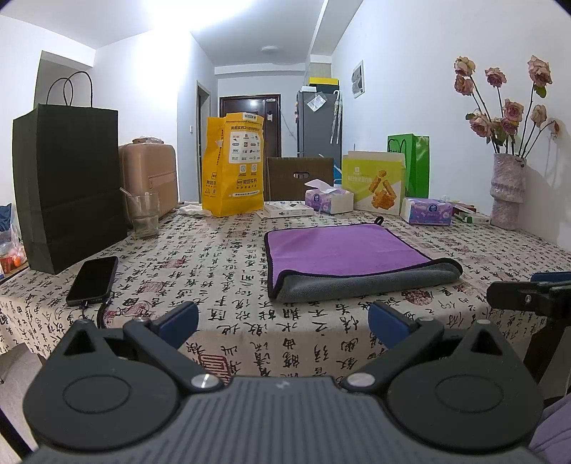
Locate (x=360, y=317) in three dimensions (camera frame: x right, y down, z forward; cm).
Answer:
(8.7, 9.1, 28.6)

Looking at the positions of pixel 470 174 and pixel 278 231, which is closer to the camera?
pixel 278 231

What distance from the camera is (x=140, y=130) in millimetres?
2635

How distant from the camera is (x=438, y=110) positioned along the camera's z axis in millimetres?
1119

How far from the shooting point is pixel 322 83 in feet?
10.311

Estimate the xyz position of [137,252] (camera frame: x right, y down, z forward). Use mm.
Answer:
(-302, 30, 491)

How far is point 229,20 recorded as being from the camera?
2460 millimetres

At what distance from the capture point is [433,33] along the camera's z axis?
94.9 centimetres

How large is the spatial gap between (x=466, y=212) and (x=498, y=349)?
891 millimetres

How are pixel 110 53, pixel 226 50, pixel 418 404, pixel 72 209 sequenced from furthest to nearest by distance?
1. pixel 226 50
2. pixel 110 53
3. pixel 72 209
4. pixel 418 404

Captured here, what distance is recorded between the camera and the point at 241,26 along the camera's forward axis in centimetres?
266.5

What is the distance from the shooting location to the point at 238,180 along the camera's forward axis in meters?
0.762

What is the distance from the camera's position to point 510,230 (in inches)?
24.26

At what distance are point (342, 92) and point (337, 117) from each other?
355 millimetres

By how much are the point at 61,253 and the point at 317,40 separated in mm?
3815

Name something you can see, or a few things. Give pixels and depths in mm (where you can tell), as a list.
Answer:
- yellow bag [234, 164]: 740 mm
- glass [142, 213]
- purple towel [339, 250]: 492 mm
- black phone [93, 280]: 338 mm
- patterned tablecloth [221, 271]: 412 mm
- black paper bag [67, 186]: 385 mm

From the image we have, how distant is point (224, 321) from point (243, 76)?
5271mm

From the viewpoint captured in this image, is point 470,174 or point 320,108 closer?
point 470,174
